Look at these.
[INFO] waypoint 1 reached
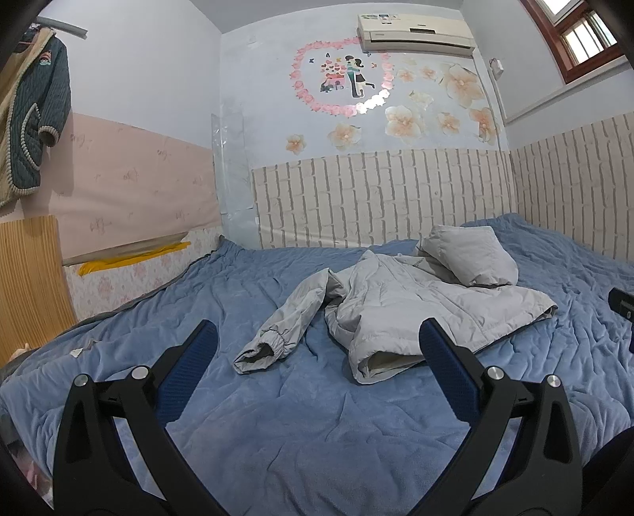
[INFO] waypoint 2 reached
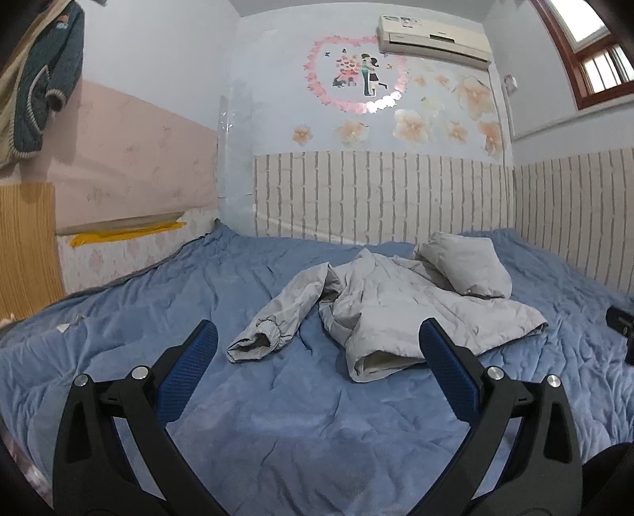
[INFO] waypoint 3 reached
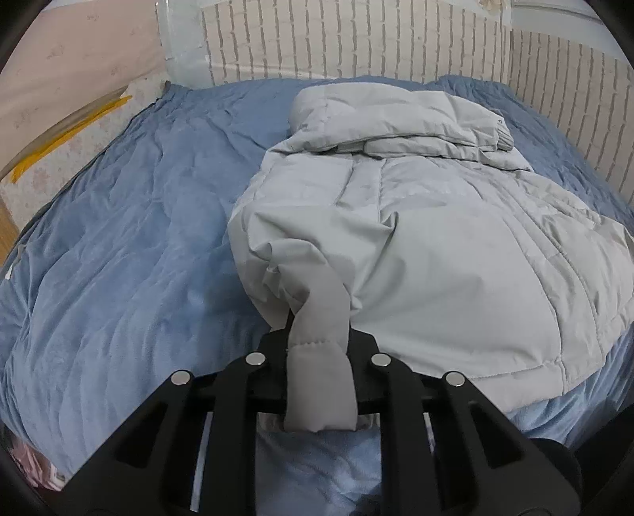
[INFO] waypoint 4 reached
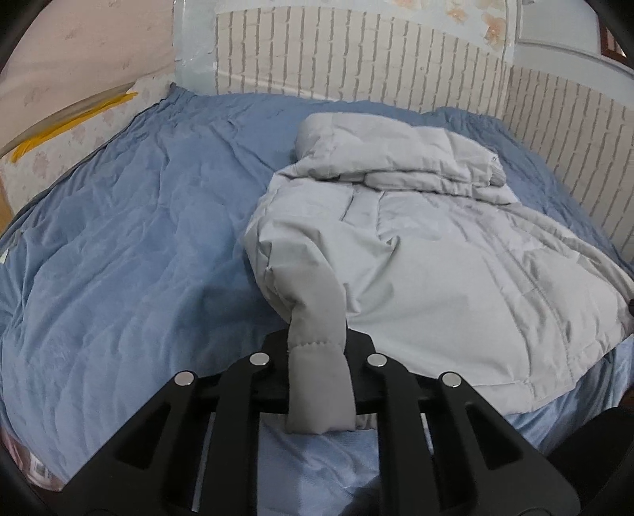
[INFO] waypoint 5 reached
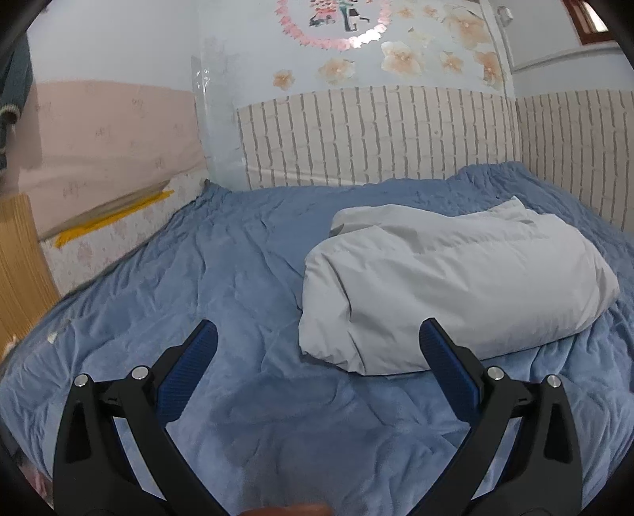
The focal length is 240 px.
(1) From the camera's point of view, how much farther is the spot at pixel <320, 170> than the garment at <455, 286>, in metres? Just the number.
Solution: 1.28
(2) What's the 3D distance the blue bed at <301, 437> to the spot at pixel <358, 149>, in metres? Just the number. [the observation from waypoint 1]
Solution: 1.58
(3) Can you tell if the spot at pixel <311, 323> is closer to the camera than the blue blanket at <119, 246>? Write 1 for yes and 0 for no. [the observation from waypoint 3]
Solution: 1
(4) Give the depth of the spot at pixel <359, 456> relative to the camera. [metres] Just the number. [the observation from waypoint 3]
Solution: 0.11
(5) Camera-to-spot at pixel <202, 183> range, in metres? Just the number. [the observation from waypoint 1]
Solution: 1.45
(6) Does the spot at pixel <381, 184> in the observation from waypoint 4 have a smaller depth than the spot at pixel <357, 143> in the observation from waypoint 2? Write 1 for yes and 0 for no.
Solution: 1
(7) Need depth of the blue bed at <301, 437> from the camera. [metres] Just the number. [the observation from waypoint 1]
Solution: 0.25
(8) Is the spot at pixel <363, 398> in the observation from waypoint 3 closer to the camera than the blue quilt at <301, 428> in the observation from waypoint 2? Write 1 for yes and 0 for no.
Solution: 1
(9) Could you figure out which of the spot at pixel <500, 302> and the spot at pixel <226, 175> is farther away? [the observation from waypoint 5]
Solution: spot at pixel <226, 175>
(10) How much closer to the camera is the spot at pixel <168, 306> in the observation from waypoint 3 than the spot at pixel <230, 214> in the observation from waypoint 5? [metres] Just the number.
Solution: 0.94
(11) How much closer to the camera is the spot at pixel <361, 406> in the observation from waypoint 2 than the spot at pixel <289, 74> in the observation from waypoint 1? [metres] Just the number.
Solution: 1.16
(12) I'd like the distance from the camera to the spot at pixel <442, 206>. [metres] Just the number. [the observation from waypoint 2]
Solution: 1.47
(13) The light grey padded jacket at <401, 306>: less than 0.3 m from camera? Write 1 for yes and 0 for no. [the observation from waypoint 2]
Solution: 0
